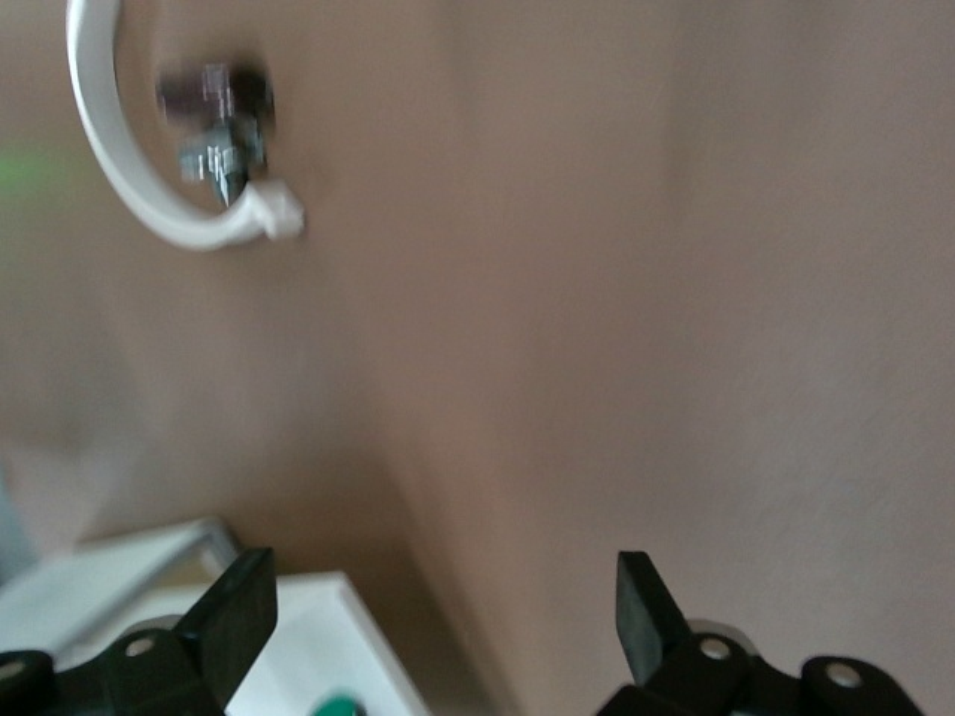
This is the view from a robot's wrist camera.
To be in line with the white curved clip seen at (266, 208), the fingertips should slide eleven centimetres left.
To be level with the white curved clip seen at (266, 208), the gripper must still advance eighteen centimetres.
